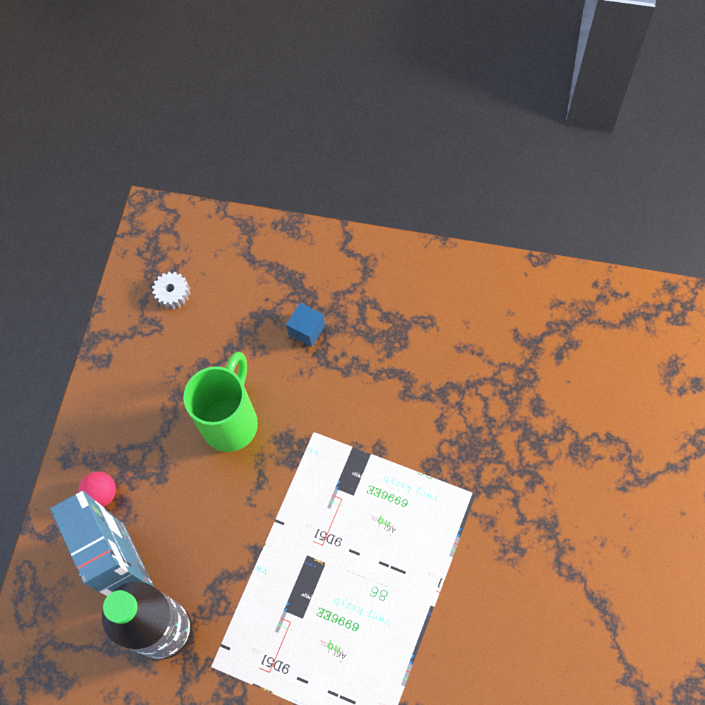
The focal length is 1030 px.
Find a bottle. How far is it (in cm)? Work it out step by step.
Position in the image: (146, 620)
Edge pixels: (132, 649), (161, 591)
Size in the image = √((161 − 132)² + (649 − 591)²) = 65 px
True size ≈ 6.3 cm
Distance = focal length × true size ÷ size in the image = 1030 × 6.3 ÷ 65 = 99.8 cm
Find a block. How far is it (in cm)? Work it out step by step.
Position in the image: (305, 324)
Edge pixels: (297, 339), (313, 309)
Size in the image = √((313 − 297)² + (339 − 309)²) = 34 px
True size ≈ 4.3 cm
Distance = focal length × true size ÷ size in the image = 1030 × 4.3 ÷ 34 = 130.3 cm
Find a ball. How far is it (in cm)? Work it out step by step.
Position in the image: (99, 487)
Edge pixels: (84, 477), (114, 496)
Size in the image = √((114 − 84)² + (496 − 477)²) = 36 px
True size ≈ 4.1 cm
Distance = focal length × true size ÷ size in the image = 1030 × 4.1 ÷ 36 = 117.3 cm
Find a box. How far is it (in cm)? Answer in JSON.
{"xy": [98, 544], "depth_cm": 104.5}
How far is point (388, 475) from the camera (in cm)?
123.5
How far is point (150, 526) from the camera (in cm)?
122.5
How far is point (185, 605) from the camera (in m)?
1.190
